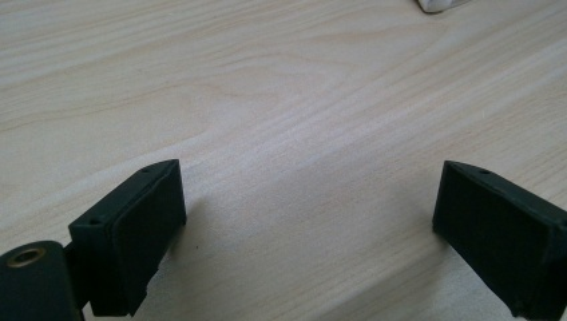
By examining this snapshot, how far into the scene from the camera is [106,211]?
0.205 feet

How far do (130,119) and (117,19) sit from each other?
0.066 m

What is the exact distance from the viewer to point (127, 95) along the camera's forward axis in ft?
0.422

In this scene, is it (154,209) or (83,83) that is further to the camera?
(83,83)

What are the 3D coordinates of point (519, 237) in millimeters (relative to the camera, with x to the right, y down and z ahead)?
(52, 17, 63)

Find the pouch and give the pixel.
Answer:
(437, 4)

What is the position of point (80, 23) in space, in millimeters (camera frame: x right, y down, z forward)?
(-105, -71, 149)

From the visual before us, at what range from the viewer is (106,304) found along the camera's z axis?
0.064 metres

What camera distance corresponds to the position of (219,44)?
142mm

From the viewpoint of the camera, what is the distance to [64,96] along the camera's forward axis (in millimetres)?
128

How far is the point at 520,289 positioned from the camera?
63 millimetres

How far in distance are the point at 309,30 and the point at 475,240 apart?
0.388 ft

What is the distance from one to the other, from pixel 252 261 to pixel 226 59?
9.3 cm

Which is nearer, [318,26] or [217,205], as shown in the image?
[217,205]

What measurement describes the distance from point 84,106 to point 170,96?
0.037 m

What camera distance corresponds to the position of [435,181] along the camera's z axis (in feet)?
0.366

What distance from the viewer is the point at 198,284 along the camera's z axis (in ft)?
0.314

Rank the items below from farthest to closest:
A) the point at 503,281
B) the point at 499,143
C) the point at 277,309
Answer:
the point at 499,143, the point at 277,309, the point at 503,281
